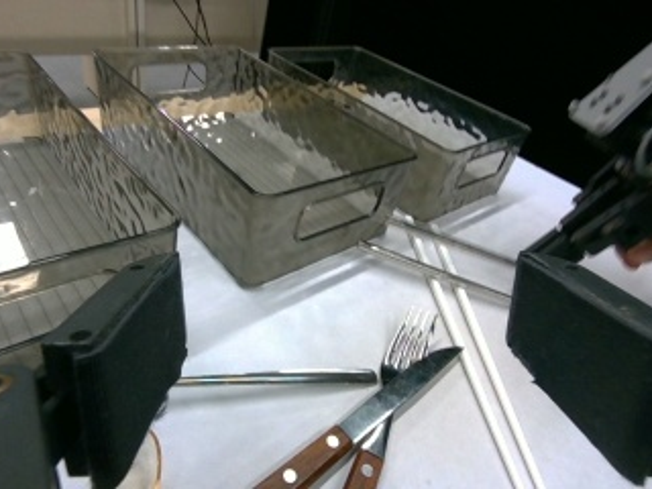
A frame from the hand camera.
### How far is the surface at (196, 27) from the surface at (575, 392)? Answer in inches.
~65.2 inches.

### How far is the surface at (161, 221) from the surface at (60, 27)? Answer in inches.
~54.0 inches.

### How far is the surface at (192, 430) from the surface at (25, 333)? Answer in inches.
~4.2 inches.

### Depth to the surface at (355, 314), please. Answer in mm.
~302 millimeters.

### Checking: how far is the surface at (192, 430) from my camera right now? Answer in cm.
~21.4 centimeters.

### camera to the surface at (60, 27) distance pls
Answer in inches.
~49.1 inches.

